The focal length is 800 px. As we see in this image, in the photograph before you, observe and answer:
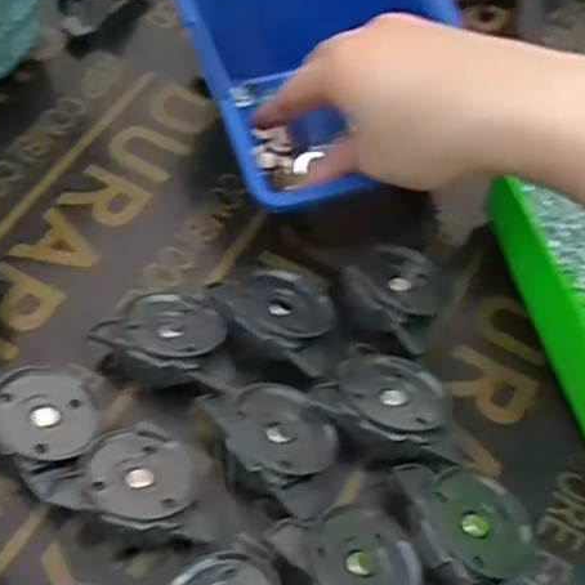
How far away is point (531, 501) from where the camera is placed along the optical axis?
1.040 feet

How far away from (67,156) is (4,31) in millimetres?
63

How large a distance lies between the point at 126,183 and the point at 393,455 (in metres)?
0.187

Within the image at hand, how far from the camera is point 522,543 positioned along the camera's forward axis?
0.966 feet

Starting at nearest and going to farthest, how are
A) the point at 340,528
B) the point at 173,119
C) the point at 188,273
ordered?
the point at 340,528 < the point at 188,273 < the point at 173,119

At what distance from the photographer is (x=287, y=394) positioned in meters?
0.316

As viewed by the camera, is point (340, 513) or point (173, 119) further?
point (173, 119)

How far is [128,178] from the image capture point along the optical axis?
15.51 inches

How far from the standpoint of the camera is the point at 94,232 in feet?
1.239

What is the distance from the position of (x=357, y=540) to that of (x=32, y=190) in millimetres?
228

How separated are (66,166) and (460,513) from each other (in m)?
0.248

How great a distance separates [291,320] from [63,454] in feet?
0.353

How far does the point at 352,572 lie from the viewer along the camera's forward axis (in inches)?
10.81

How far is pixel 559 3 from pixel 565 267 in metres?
0.216

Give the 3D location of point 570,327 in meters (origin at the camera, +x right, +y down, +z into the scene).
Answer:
(0.107, 0.014, 0.321)

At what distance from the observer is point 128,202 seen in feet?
1.278

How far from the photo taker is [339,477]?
0.323 m

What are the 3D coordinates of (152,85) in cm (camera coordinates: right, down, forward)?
(-7.4, -10.8, 43.0)

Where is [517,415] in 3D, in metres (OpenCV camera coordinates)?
(0.093, 0.052, 0.339)

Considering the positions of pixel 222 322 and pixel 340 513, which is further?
pixel 222 322

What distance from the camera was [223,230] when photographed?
0.388 metres

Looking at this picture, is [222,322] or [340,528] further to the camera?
[222,322]

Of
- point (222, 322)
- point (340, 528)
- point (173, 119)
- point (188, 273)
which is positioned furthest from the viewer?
point (173, 119)
